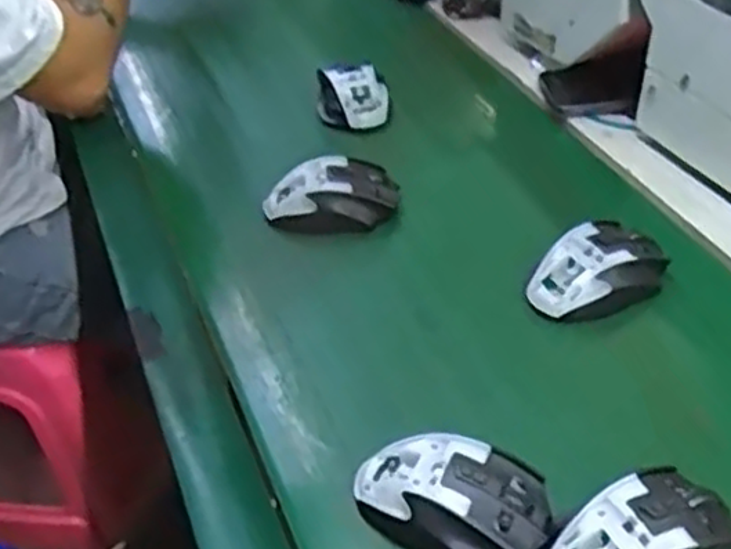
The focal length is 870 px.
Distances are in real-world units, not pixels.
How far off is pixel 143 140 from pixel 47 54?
141mm

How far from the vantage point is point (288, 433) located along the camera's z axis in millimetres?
589

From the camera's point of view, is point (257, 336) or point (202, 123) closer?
point (257, 336)

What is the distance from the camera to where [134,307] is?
676mm

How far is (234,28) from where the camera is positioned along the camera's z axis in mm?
1197

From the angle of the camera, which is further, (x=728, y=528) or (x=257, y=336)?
(x=257, y=336)

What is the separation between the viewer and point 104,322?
106.8 centimetres

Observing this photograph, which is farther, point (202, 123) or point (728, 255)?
point (202, 123)

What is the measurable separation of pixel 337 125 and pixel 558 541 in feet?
1.740

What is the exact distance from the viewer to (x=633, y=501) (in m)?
0.492

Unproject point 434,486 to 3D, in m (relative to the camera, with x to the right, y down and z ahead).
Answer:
(0.041, 0.124, 0.507)

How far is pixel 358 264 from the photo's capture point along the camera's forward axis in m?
0.752

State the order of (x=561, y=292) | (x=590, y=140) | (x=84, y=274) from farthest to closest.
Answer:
1. (x=84, y=274)
2. (x=590, y=140)
3. (x=561, y=292)

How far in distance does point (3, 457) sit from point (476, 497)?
52.98 inches

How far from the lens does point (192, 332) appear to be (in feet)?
2.167

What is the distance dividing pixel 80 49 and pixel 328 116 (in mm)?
257

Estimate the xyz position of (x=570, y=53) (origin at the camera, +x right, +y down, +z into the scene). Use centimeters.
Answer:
(21.6, -23.3, 91.5)

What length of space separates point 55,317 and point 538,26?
657 mm

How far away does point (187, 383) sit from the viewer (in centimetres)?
61.2

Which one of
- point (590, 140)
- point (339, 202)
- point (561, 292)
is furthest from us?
point (590, 140)

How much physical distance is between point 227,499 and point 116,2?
1.925 ft

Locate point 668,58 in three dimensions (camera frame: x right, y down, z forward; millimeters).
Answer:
(271, -193, 774)

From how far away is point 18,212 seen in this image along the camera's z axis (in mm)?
1029
